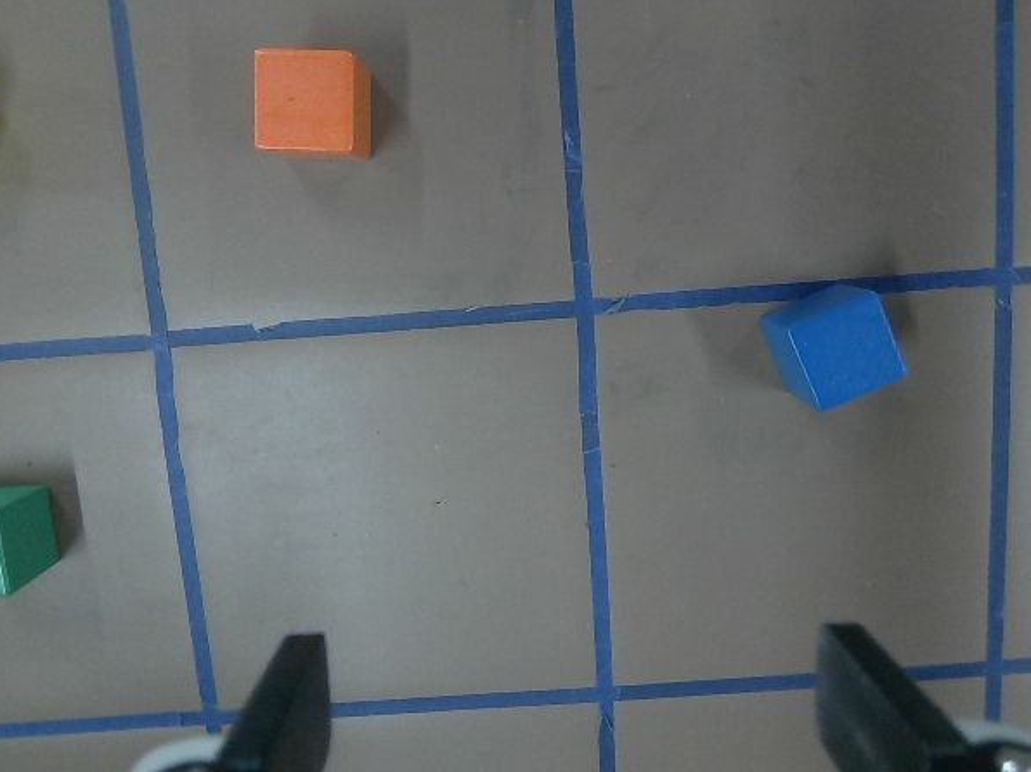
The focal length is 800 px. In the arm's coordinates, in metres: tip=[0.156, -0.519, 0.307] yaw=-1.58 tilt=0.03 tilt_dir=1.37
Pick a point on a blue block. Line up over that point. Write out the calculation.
Blue block: pixel (834, 343)
Where the gripper would land: (543, 409)
Offset right in the image ≈ 0.148 m
Offset up in the image ≈ 0.040 m
Image right, in the arm's axes = (cos(yaw), sin(yaw)) = (cos(-1.58), sin(-1.58)) = (-0.009, -1.000)
Image up, in the arm's axes = (-sin(yaw), cos(yaw)) = (1.000, -0.009)
Move = offset right * image right + offset up * image up = 0.148 * (-0.009, -1.000) + 0.040 * (1.000, -0.009) = (0.039, -0.148) m
Goal = tip + move = (0.156, -0.519) + (0.039, -0.148) = (0.195, -0.667) m
Length of the move = sqrt(0.039^2 + (-0.148)^2) = 0.153 m
Lined up to begin with (within 0.02 m)? 0.153 >= 0.02, so no
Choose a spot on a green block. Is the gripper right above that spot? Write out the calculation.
Green block: pixel (2, 525)
Where the gripper would land: (543, 409)
Offset right in the image ≈ -0.296 m
Offset up in the image ≈ -0.056 m
Image right, in the arm's axes = (cos(yaw), sin(yaw)) = (cos(-1.58), sin(-1.58)) = (-0.009, -1.000)
Image up, in the arm's axes = (-sin(yaw), cos(yaw)) = (1.000, -0.009)
Move = offset right * image right + offset up * image up = -0.296 * (-0.009, -1.000) + (-0.056) * (1.000, -0.009) = (-0.053, 0.297) m
Goal = tip + move = (0.156, -0.519) + (-0.053, 0.297) = (0.103, -0.222) m
Length of the move = sqrt((-0.053)^2 + 0.297^2) = 0.302 m
Lined up (within 0.02 m)? 0.302 >= 0.02, so no
